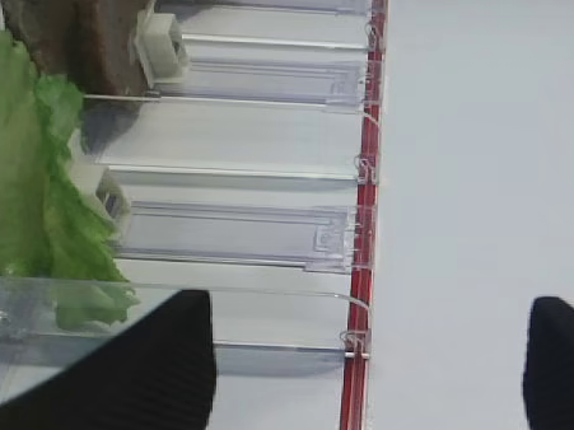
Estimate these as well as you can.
Q: How should I move, left or right, to get my gripper in line with the lettuce at x=35, y=228? Answer in a sentence.
A: The side of the gripper that the lettuce at x=35, y=228 is on is the left.
Q: How far in front of the tool tip does the lettuce at x=35, y=228 sit along the tool axis, ignoring sideways offset in m? Answer in a sentence.
A: Counting only the direction the gripper points, the lettuce at x=35, y=228 is ahead of the jaw tips by 0.163 metres.
